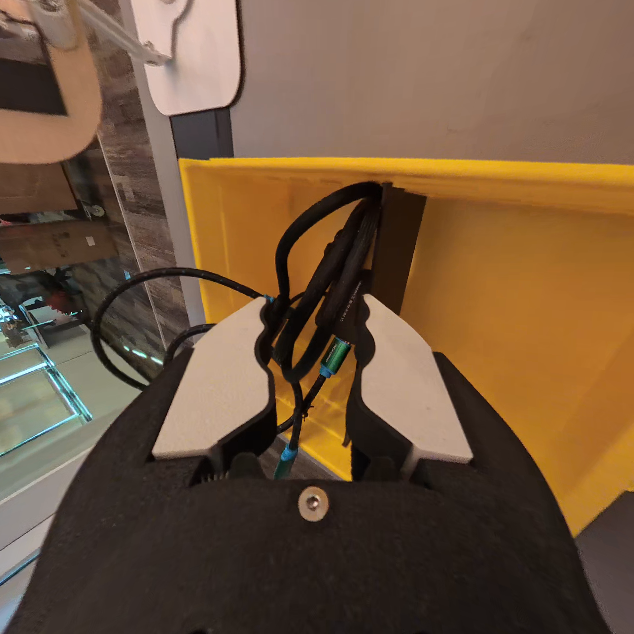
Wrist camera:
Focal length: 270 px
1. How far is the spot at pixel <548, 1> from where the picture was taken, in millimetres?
130
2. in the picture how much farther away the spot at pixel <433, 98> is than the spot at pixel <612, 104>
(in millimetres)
40
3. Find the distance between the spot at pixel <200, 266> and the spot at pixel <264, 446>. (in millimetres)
182
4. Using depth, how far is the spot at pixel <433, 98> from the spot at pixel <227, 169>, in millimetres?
140
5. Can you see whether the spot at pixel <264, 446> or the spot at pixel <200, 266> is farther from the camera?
spot at pixel <200, 266>
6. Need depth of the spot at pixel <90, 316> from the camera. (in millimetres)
4640
